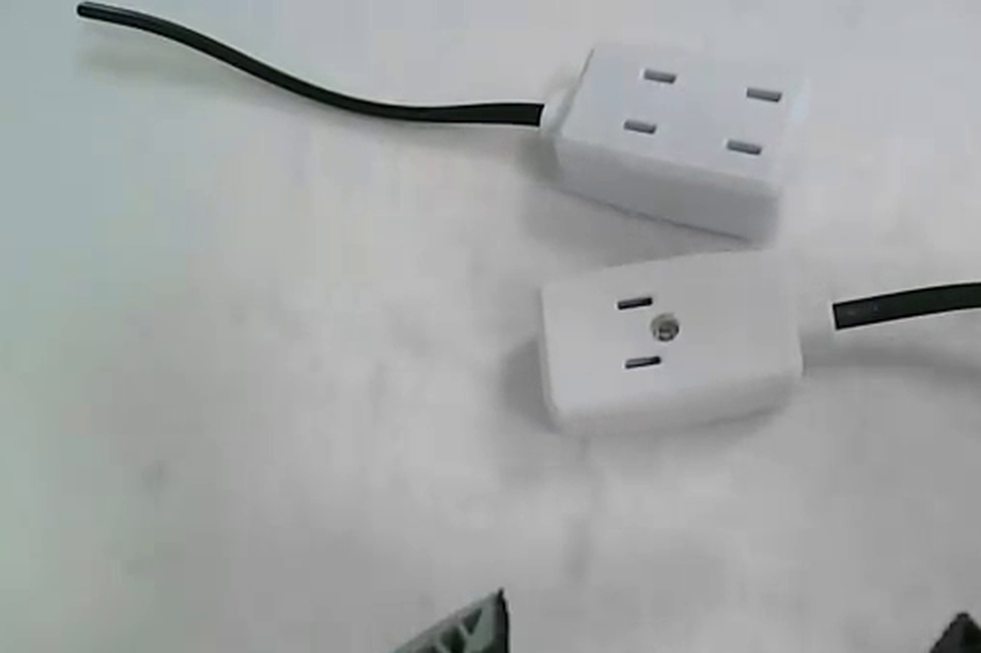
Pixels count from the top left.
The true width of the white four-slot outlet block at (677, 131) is 3.1 cm.
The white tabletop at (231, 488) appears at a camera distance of 17.8 cm.
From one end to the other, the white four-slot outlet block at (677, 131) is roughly 4.9 cm.
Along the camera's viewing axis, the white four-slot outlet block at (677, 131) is 16.4 cm out.
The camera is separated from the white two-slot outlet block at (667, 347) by 15.8 cm.
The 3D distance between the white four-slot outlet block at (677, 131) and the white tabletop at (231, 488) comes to 11.1 cm.
